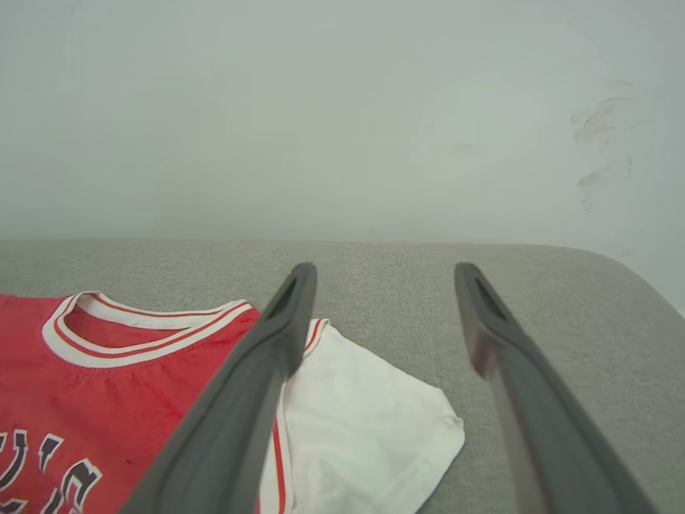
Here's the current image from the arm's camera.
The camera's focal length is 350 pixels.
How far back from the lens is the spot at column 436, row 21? 422mm
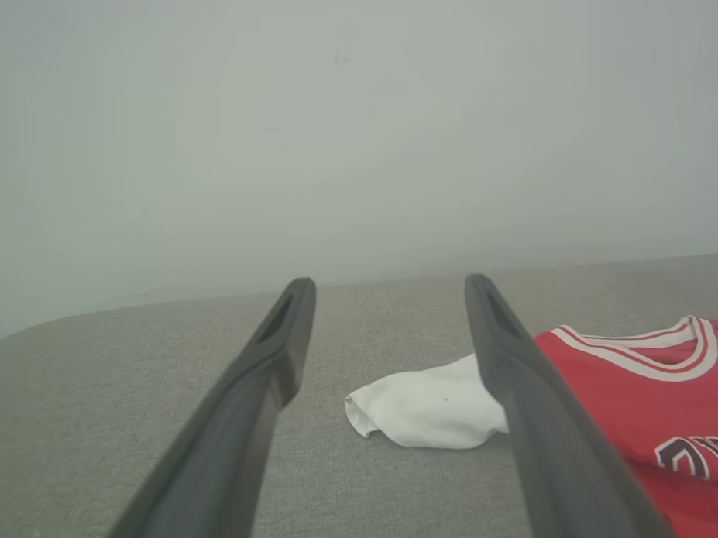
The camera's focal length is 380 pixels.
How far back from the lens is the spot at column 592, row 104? 548mm
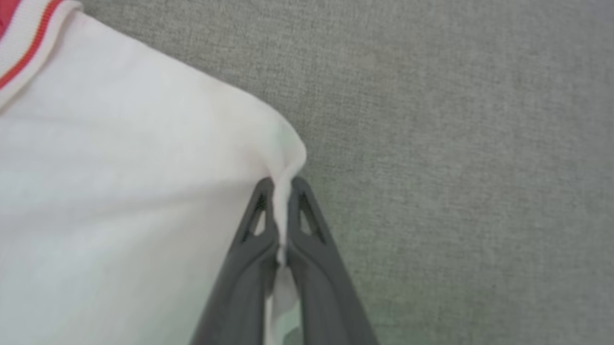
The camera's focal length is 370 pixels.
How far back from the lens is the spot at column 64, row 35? 114mm
